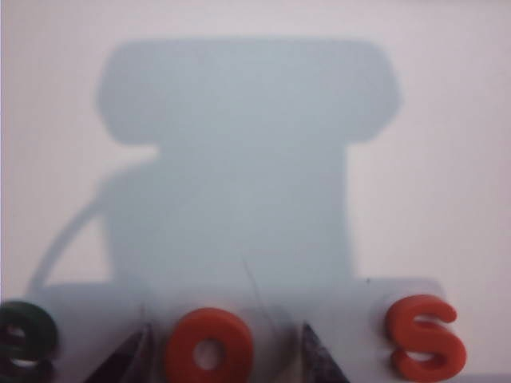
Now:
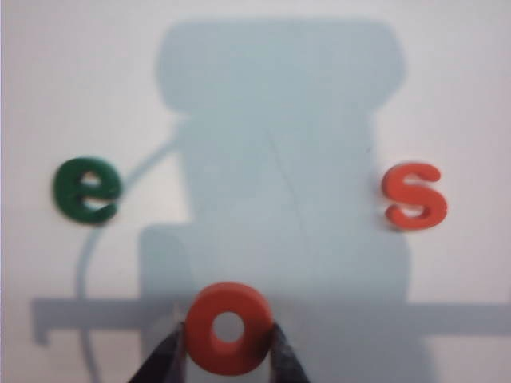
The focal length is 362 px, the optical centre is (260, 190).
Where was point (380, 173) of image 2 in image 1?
[382, 308]
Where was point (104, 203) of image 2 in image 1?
[35, 363]
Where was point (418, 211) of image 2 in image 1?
[430, 357]
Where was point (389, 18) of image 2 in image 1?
[385, 127]
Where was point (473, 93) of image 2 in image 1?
[488, 212]
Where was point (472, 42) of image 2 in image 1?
[483, 153]
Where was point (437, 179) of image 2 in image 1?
[453, 319]
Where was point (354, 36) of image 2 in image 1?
[344, 148]
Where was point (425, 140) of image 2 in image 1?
[435, 268]
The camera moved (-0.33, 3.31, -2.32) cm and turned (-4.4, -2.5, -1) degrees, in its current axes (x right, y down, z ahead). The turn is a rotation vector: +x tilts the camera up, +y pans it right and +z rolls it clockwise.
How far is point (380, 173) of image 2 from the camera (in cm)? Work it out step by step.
In image 1: (382, 308)
Lens distortion: small
Corrected for the turn = (382, 308) rotated by (4.4, 2.5, 1) degrees = (395, 282)
Disparity in y = 282 − 173 = 109 px
Pixels from centre = 282 − 190 = 92 px
Depth = (focal length × move down − pixels from centre × move ahead) ÷ disparity = (362 × 3.31 − 92 × (-2.32)) ÷ 109 = (1198.22 − (-213.44)) ÷ 109 = 1411.66 ÷ 109 = 13.0 cm
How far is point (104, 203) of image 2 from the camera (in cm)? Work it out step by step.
In image 1: (35, 363)
Lens distortion: small
Corrected for the turn = (35, 363) rotated by (4.4, 2.5, 1) degrees = (60, 323)
Disparity in y = 323 − 203 = 120 px
Pixels from centre = 323 − 190 = 133 px
Depth = (focal length × move down − pixels from centre × move ahead) ÷ disparity = (362 × 3.31 − 133 × (-2.32)) ÷ 120 = (1198.22 − (-308.56)) ÷ 120 = 1506.78 ÷ 120 = 12.6 cm
